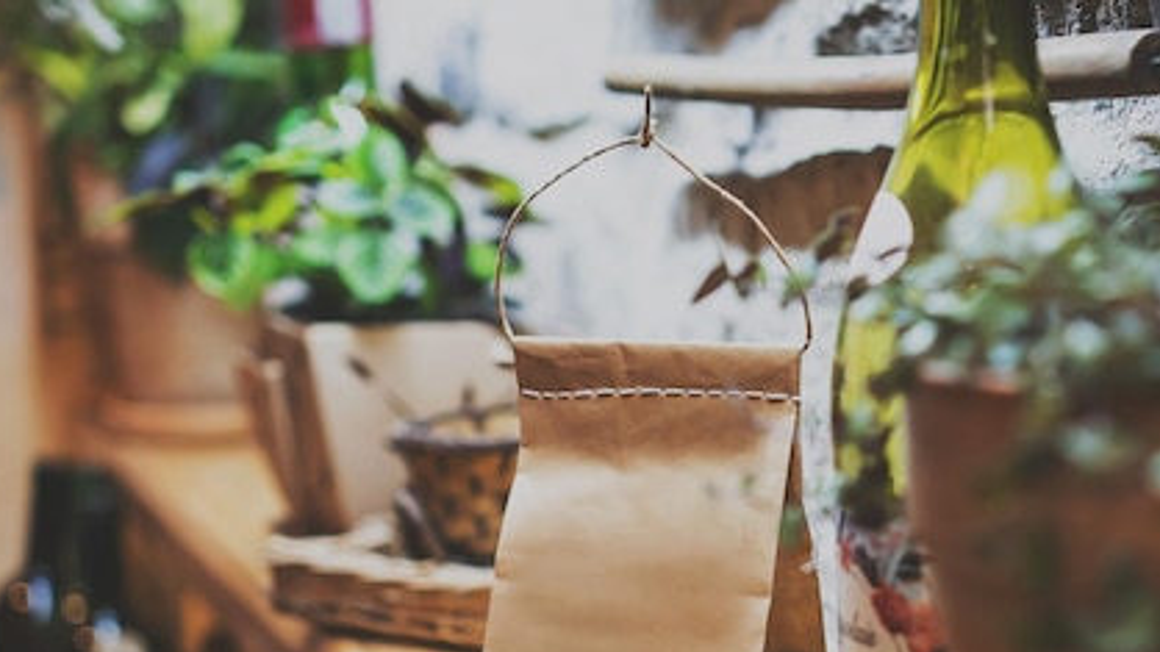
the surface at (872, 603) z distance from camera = 89.5 cm
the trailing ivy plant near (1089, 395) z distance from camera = 71.9 cm
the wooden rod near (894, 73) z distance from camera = 103.2 cm
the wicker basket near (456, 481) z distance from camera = 124.9 cm
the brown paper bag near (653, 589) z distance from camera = 96.7 cm
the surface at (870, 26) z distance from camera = 114.0 cm
